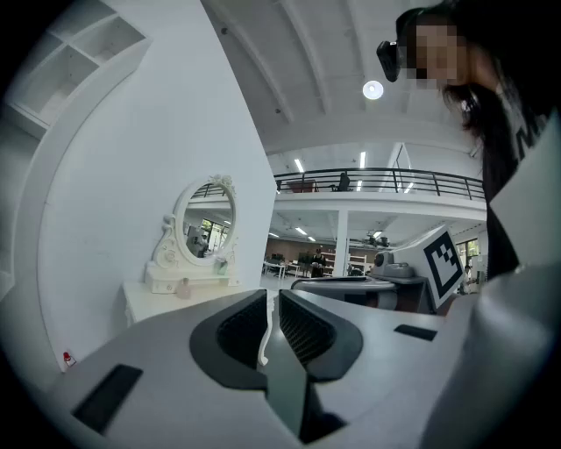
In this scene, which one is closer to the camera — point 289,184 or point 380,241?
point 380,241

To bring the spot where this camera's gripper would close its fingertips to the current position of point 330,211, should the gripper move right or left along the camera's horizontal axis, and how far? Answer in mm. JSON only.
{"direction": "right", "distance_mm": 1321}

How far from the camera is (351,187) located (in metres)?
3.54

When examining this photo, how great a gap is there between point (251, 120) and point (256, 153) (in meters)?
0.39

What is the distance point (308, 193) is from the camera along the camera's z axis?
11.640 feet

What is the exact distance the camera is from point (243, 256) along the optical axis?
125.2 cm

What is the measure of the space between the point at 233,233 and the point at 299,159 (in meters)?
5.23

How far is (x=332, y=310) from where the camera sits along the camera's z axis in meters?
0.07

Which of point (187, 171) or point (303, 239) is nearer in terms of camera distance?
point (187, 171)

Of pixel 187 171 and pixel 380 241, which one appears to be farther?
pixel 380 241

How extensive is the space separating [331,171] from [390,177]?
181.2 centimetres

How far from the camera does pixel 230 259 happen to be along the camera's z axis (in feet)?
3.57

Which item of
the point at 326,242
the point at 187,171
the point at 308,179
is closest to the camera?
the point at 187,171

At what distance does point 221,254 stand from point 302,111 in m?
5.05

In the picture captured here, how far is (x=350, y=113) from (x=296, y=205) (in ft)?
11.74

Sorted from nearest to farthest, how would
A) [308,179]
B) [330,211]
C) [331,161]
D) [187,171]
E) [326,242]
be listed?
[187,171], [330,211], [308,179], [331,161], [326,242]

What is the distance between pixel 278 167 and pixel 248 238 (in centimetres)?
545.6

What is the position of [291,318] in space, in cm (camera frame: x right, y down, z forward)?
(0.9, 7.4, 8.9)

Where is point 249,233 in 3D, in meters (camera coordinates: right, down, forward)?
(-0.306, 0.107, 1.324)

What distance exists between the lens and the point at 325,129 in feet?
12.75

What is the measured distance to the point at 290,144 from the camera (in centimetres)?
461.3

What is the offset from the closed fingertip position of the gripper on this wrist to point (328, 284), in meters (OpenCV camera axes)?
(0.040, 0.007, 0.008)

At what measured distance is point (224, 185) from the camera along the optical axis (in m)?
0.96

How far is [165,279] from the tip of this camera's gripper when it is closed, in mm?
725

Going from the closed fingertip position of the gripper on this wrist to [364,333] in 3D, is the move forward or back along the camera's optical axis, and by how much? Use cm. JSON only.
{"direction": "back", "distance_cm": 6.5}

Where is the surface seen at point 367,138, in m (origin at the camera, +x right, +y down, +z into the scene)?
(2.990, -2.891, 3.535)

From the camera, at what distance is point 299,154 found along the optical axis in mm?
5090
